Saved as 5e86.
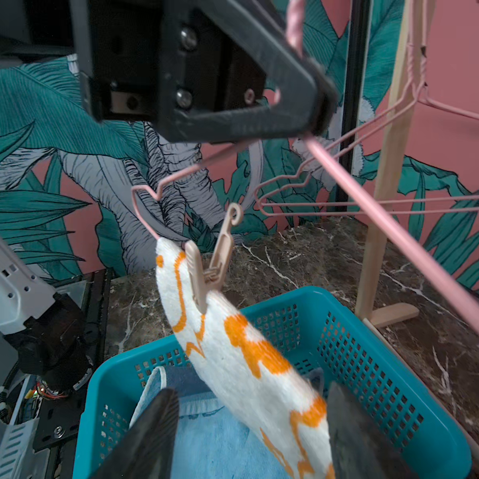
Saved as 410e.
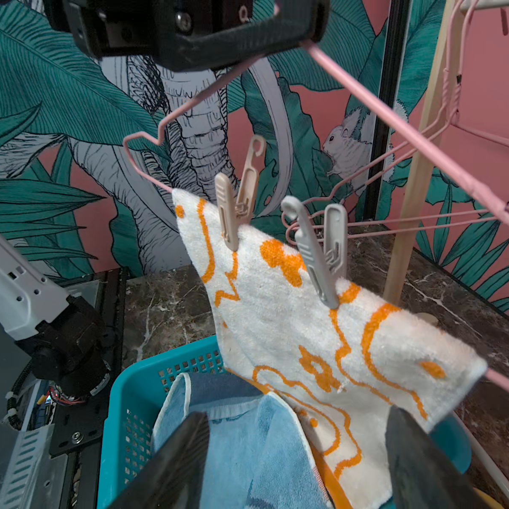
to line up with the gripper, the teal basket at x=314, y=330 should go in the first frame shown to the left.
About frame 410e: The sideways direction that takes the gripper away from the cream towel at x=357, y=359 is left.
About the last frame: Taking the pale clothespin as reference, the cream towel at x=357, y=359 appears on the right side in the photo.
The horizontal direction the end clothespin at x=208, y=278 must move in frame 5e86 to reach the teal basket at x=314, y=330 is right.
